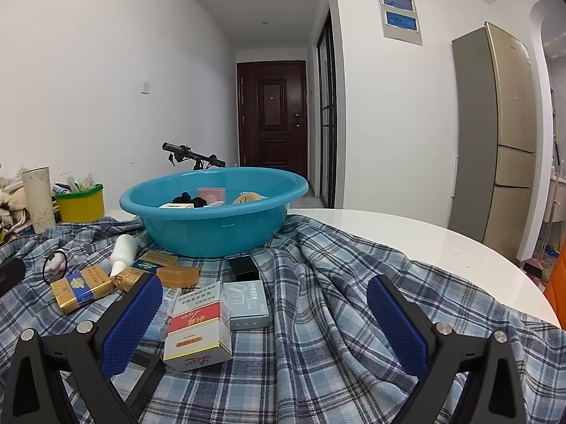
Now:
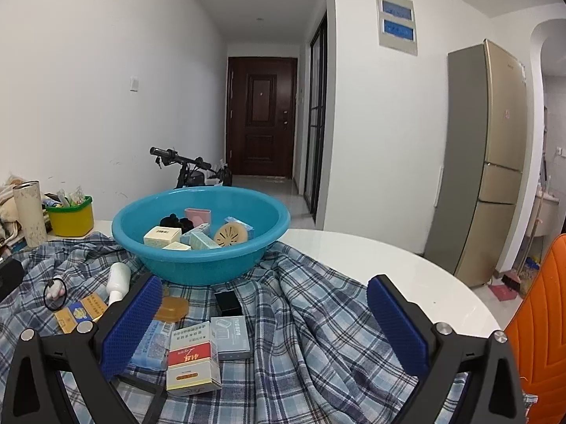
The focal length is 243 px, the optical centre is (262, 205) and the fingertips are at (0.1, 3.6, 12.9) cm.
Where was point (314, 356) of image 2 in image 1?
[346, 318]
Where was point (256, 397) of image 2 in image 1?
[277, 370]
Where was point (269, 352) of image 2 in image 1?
[291, 317]
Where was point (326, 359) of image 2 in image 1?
[362, 321]
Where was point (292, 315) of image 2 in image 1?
[317, 279]
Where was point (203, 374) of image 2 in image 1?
[209, 338]
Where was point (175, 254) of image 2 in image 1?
[186, 211]
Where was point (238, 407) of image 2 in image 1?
[254, 385]
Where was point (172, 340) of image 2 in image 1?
[176, 305]
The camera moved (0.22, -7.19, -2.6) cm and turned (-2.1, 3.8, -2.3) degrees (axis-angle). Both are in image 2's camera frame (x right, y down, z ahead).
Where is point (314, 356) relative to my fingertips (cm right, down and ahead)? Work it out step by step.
In image 1: (346, 318)
Lens distortion: too large to triangulate
Estimated depth: about 23.4 cm
Right of the camera: about 5.9 cm
Down from the camera: about 17.3 cm
From the fingertips = (right, down, depth) - fingertips = (5.9, 17.3, 23.4) - (0.1, 3.6, 12.9) = (5.8, 13.7, 10.5) cm
If I closed now, would that point be between the fingertips? no
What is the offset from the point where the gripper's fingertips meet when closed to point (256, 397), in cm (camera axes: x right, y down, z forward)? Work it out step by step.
In image 1: (277, 370)
Lens distortion: too large to triangulate
Estimated depth: about 19.9 cm
Right of the camera: about -0.7 cm
Down from the camera: about 20.5 cm
From the fingertips = (right, down, depth) - fingertips = (-0.7, 20.5, 19.9) - (0.1, 3.6, 12.9) = (-0.8, 16.9, 7.0) cm
If I closed now, would that point be between the fingertips? no
